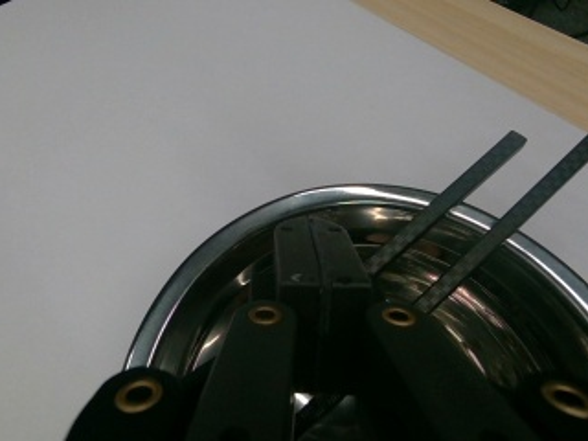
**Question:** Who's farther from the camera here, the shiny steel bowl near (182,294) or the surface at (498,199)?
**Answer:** The more distant is the surface at (498,199).

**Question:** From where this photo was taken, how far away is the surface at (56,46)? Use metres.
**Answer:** 0.264m from the camera.

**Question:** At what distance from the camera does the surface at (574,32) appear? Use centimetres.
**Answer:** The depth is 134.0cm.

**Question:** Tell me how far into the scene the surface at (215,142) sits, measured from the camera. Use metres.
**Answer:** Estimated at 0.216m.

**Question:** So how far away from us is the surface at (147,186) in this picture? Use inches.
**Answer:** 8.0in or so.

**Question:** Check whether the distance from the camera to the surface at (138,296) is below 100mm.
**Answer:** No

